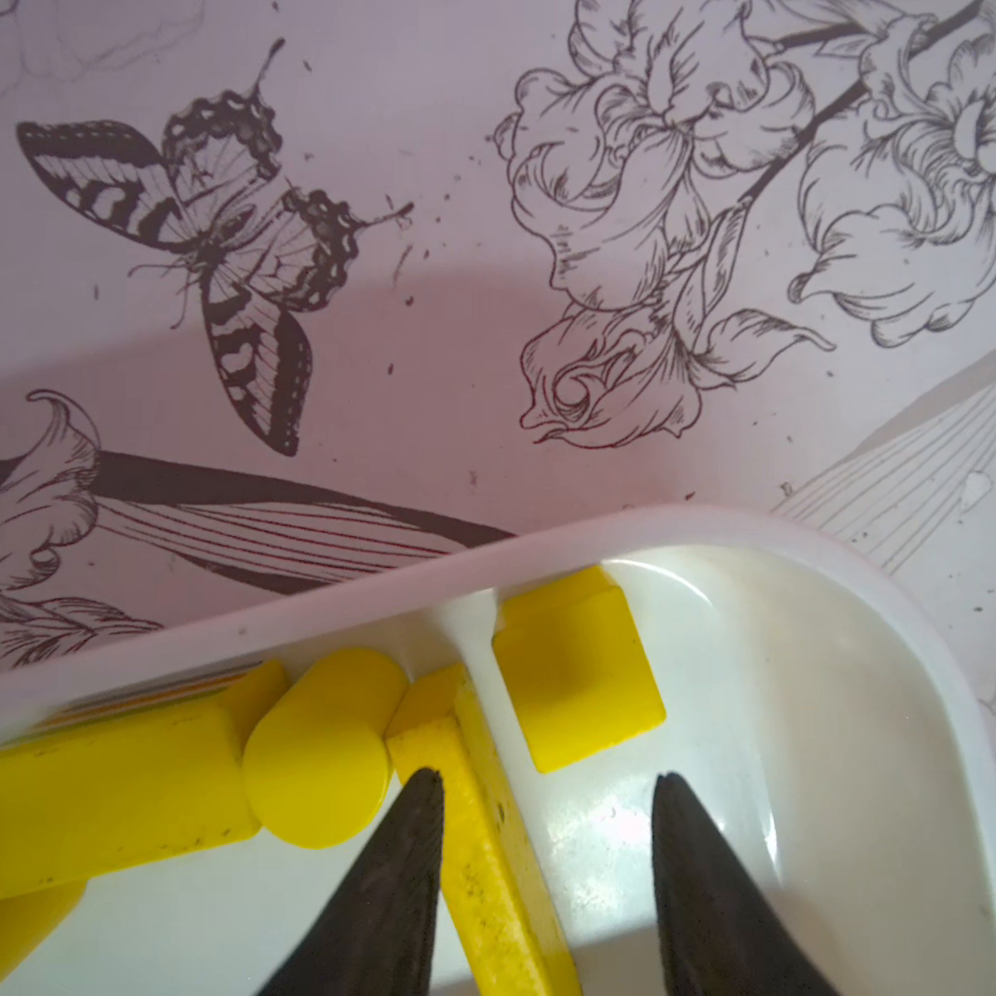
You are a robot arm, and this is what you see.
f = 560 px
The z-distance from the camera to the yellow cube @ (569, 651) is 0.117m.
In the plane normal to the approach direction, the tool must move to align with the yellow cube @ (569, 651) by 0.004m right and 0.006m up.
